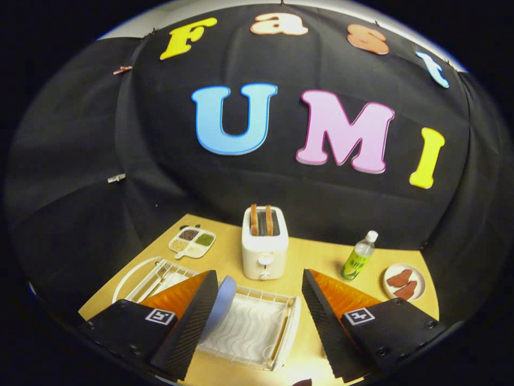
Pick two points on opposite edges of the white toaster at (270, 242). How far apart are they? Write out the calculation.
Actual size ≈ 11.6 cm
Edges: (241, 242), (288, 242)
Apparent size = 288 − 241 = 47 px
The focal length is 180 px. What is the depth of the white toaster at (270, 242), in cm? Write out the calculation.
Depth = focal length × actual size / apparent size = 180 × 11.6 / 47 = 44.4 cm
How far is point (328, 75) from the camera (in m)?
0.435
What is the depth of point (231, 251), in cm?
58.3
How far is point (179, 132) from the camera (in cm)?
62.2
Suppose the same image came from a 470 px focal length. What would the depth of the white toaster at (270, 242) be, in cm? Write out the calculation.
Depth = focal length × actual size / apparent size = 470 × 11.6 / 47 = 116.0 cm
